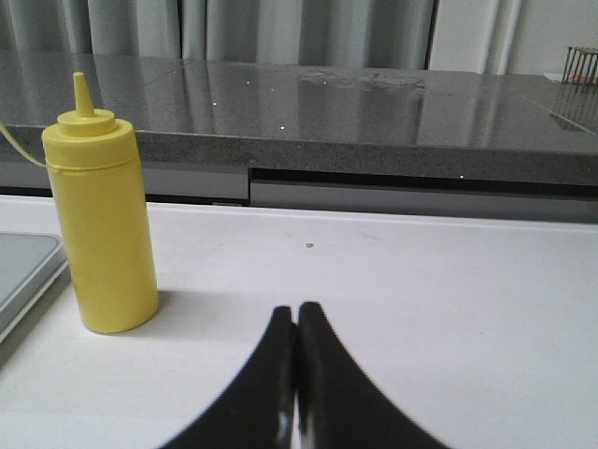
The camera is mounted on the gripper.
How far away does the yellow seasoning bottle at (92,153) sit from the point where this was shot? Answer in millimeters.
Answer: Close to 306 millimeters.
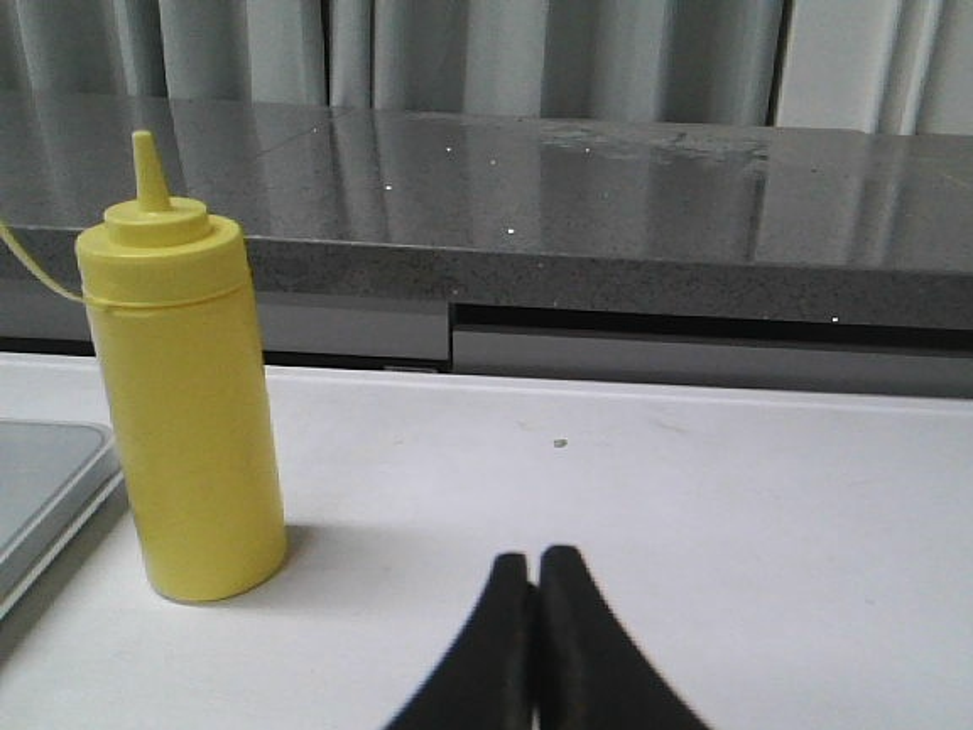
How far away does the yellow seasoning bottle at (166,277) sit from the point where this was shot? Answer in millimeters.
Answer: Close to 306 millimeters.
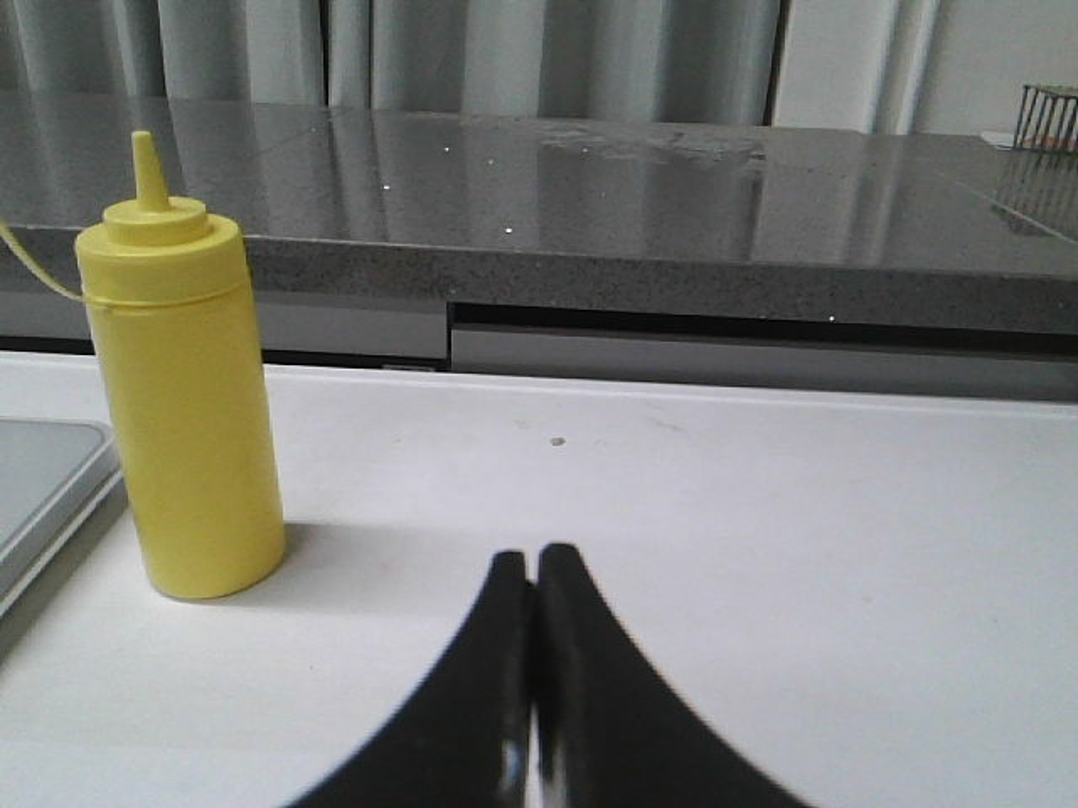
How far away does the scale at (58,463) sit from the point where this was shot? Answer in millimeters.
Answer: Close to 408 millimeters.
